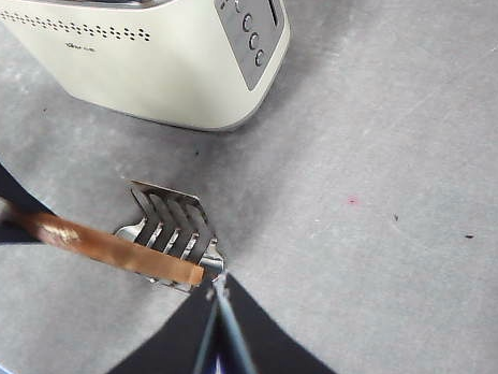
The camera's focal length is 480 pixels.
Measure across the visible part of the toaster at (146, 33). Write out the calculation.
Actual span ≈ 25.2 cm
Opposite edges: (13, 33), (289, 33)
Apparent span = 289 − 13 = 276 px
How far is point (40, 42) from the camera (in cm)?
43.2
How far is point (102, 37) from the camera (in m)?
0.374
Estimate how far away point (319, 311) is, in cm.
37.1
